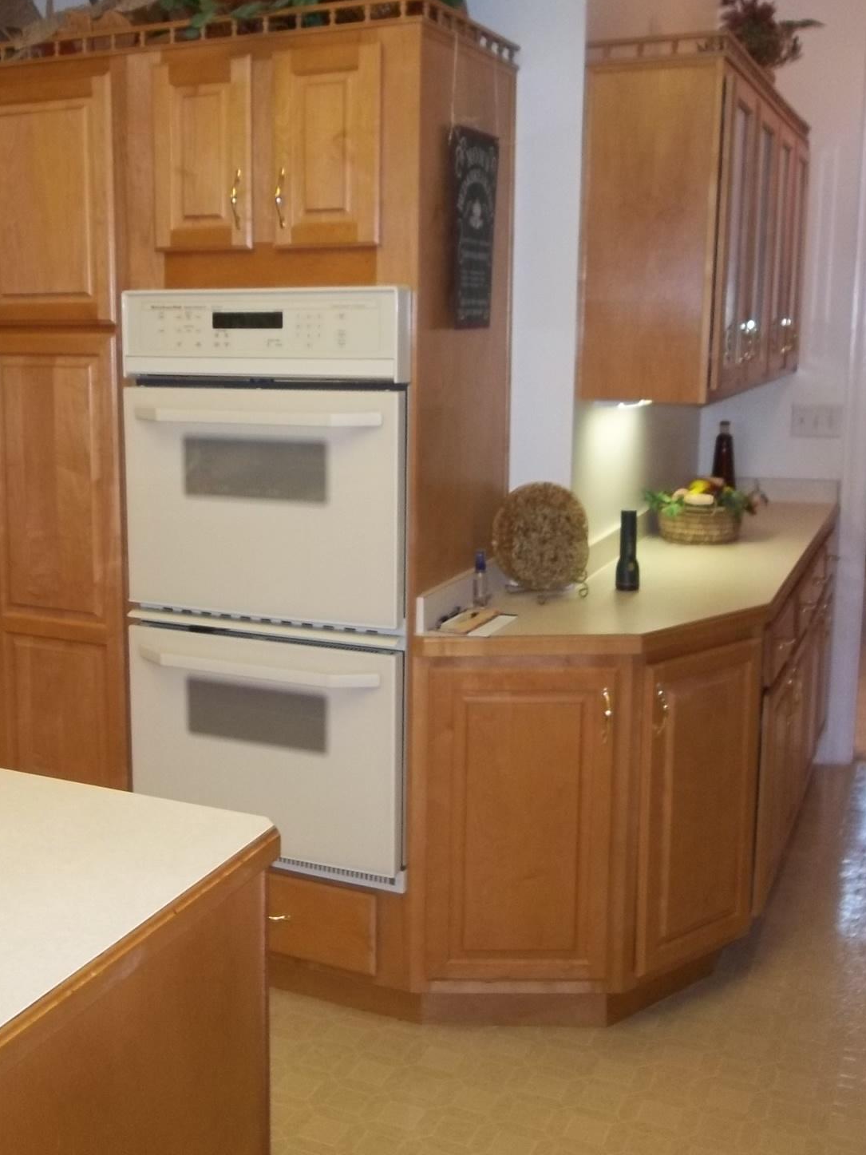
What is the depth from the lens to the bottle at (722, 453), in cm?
423.1
